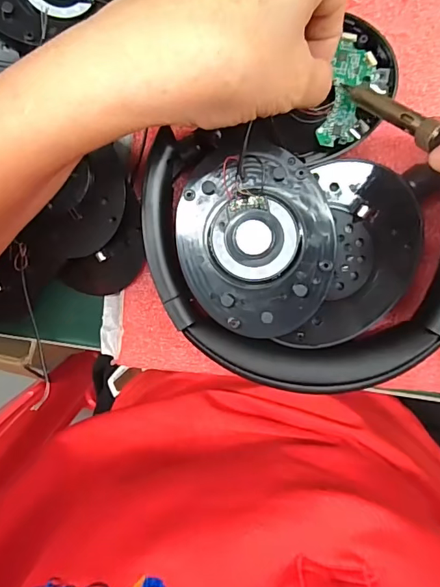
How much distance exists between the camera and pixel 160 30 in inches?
5.18

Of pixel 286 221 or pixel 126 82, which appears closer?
pixel 126 82

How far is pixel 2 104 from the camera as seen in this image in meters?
0.13

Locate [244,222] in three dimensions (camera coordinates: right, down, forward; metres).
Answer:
(0.010, -0.033, 0.211)

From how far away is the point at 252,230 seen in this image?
212mm

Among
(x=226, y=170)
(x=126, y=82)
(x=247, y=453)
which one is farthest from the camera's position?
(x=247, y=453)

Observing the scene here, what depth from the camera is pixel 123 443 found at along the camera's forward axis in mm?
299

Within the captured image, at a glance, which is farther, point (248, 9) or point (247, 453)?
point (247, 453)

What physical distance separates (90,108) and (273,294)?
118 mm

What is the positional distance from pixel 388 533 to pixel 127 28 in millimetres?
239

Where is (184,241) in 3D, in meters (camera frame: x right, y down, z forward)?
(-0.017, -0.025, 0.217)

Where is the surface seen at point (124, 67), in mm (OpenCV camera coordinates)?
(-29, -68, 130)

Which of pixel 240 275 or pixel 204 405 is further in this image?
pixel 204 405

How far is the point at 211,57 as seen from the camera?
0.446 ft

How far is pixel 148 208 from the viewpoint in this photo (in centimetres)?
22.4

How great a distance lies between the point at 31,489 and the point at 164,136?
0.19 metres

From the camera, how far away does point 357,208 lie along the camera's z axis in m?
0.21

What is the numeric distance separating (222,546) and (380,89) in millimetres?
212

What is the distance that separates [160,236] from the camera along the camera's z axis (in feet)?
0.74

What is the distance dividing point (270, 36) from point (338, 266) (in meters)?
0.11

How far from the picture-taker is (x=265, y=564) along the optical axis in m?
0.21

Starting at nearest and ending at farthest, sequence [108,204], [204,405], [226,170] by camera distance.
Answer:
[226,170]
[108,204]
[204,405]

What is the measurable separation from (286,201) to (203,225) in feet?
0.13
